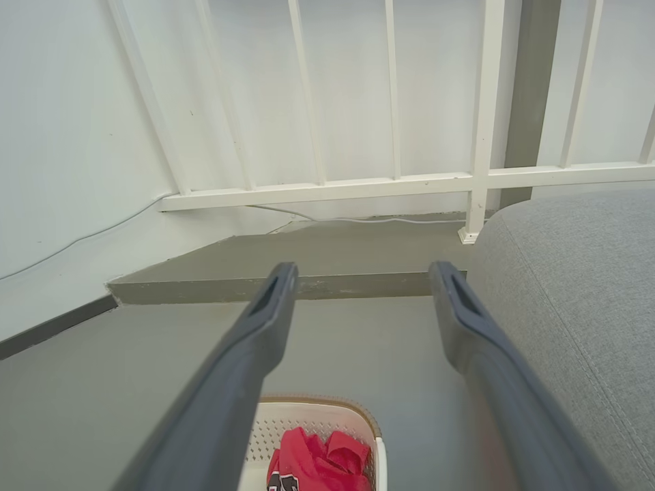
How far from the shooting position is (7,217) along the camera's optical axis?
30.76 inches

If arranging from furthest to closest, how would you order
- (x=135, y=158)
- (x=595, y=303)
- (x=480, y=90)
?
1. (x=135, y=158)
2. (x=480, y=90)
3. (x=595, y=303)

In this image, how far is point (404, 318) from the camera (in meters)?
0.766

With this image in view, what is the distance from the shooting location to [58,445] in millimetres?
630

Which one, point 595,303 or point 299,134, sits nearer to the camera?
point 595,303

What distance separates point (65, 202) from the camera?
833mm

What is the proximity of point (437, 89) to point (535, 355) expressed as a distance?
32.89 inches

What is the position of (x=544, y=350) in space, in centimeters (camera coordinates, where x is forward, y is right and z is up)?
(29.9, 20.5, -9.9)

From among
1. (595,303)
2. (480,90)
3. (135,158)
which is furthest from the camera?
(135,158)

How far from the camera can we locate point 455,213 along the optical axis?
3.355ft

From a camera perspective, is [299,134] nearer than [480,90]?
No

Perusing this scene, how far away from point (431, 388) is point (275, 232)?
700 mm

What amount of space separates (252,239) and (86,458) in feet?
2.144

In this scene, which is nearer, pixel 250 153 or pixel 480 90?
pixel 480 90

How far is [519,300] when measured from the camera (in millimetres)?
362

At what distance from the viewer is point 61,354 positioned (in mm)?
843

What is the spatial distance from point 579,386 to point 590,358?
2.6 cm

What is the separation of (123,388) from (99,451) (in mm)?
135

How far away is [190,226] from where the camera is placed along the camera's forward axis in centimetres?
103.1

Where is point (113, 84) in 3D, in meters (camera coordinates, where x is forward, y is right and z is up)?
(0.803, -0.501, 0.379)

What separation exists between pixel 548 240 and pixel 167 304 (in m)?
0.930

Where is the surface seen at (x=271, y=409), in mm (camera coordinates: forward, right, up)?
(483, -79, -235)

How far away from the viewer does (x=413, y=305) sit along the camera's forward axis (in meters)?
0.797
